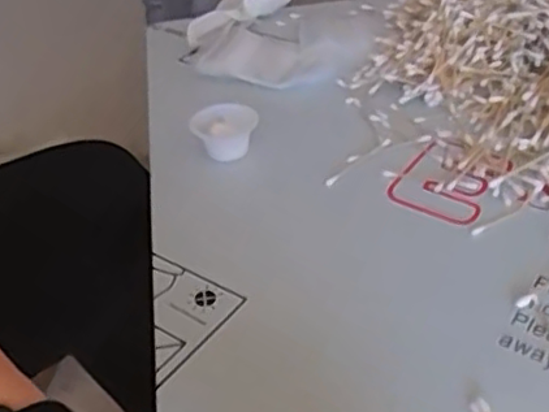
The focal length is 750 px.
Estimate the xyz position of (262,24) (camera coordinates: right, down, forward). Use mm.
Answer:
(-13, -191, 777)

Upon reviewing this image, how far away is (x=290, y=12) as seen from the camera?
0.804 metres

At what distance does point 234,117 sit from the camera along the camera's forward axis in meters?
0.604

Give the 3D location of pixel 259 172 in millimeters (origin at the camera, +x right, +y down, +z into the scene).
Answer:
(-12, -27, 600)

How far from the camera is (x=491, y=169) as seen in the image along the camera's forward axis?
567mm

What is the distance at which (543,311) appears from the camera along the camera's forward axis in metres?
0.457

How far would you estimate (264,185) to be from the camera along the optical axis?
0.589 meters

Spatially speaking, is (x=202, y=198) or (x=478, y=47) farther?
(x=478, y=47)

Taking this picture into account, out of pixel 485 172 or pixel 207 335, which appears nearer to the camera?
pixel 207 335

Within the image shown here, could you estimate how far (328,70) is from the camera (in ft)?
2.277

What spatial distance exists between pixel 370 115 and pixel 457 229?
6.23 inches

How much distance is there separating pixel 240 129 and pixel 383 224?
0.143 m

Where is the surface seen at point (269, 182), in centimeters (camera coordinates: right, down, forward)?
(-0.4, -1.9, 59.0)

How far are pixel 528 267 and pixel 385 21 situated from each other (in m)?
0.368

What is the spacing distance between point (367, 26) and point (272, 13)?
0.353 feet

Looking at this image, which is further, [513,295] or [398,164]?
[398,164]

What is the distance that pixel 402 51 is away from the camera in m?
0.663

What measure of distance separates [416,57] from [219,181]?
0.687 feet

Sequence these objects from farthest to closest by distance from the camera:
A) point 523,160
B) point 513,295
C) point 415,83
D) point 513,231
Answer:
point 415,83 > point 523,160 > point 513,231 > point 513,295

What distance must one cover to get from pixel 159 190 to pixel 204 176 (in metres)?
0.040

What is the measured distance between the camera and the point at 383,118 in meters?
0.630

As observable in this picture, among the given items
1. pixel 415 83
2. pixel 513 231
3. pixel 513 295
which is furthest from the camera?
pixel 415 83

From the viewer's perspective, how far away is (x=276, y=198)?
22.57 inches
